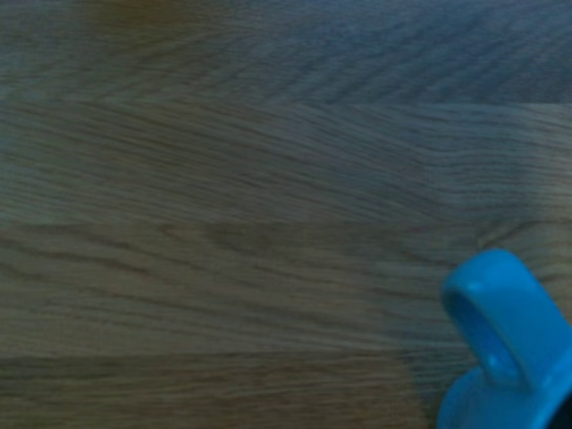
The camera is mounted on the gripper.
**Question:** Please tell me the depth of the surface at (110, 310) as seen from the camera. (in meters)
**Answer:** 0.221 meters.

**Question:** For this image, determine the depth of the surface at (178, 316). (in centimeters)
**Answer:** It's roughly 22.1 centimeters from the lens.

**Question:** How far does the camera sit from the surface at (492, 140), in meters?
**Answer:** Depth: 0.242 meters.

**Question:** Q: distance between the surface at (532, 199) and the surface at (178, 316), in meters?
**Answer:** My estimate is 0.161 meters.

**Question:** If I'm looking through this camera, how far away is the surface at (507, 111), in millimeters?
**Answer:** About 245 millimeters.

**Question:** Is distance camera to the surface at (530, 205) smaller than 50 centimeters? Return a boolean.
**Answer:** True

